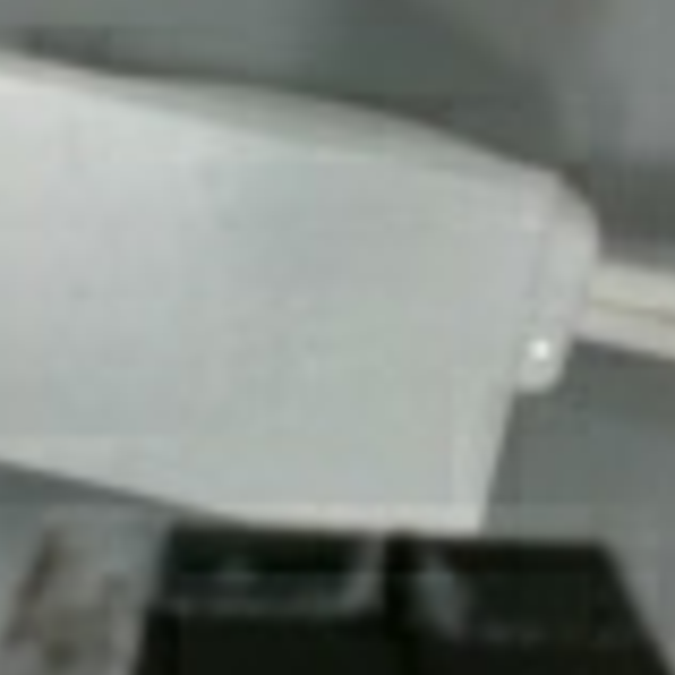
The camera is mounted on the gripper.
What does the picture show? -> A blurry close-up of a pale, box-like object with a light-coloured cable or rod at its right end, above some dark shapes.
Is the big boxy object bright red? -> No, it is white or pale grey.
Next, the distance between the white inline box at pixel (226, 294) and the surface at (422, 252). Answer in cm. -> 1.4 centimeters.
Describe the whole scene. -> A large pale casing reaches in from the left and narrows toward the right, where a light-coloured cord or rod continues out of view. Black blocky shapes sit along the bottom, with a mottled light and brownish patch at the lower left. The background is plain grey and the image is quite blurry.
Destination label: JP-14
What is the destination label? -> JP-14
